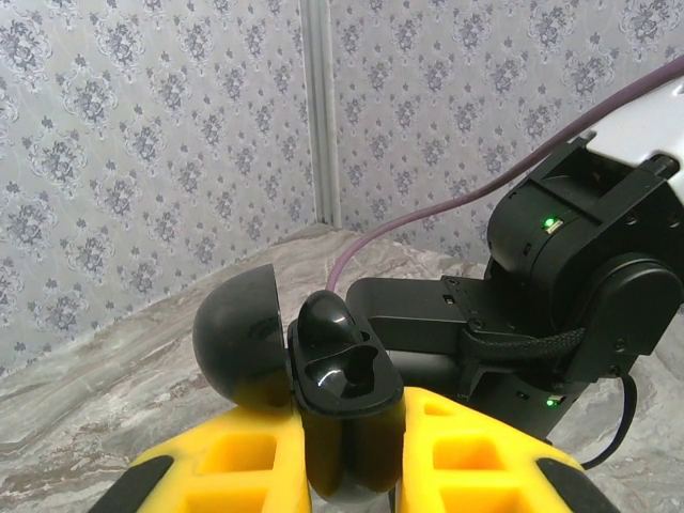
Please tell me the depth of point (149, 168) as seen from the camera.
61.5 centimeters
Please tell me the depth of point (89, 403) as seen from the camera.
45.9 centimeters
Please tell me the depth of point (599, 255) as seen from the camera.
16.1 centimeters
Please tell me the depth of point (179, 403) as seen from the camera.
45.3 centimeters
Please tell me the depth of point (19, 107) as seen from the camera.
47.8 centimeters
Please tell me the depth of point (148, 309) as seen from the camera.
62.8 centimeters
